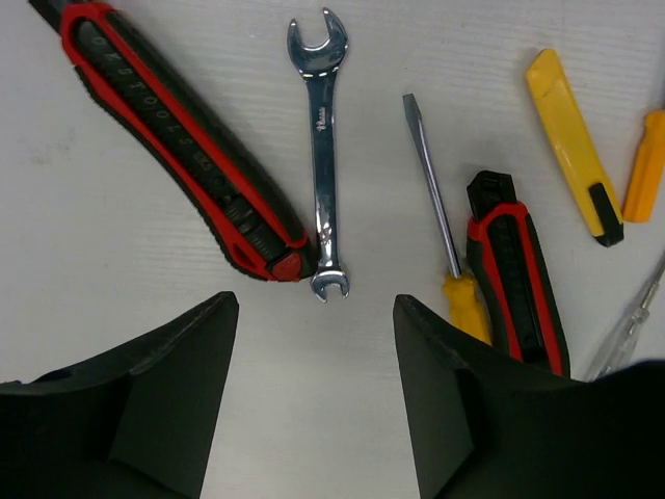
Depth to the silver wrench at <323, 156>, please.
184 mm
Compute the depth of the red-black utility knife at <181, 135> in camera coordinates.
168 mm
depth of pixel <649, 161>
177 mm
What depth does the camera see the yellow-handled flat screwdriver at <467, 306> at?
207 mm
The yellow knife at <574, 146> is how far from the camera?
173 mm
